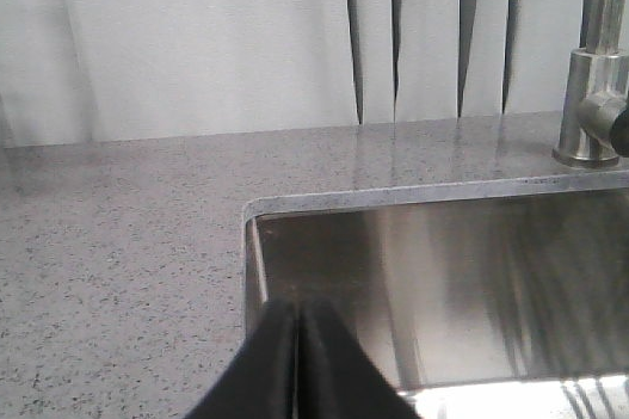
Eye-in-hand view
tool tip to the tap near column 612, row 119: 0.41 m
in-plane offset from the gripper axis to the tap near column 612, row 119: right by 0.24 m; down by 0.04 m
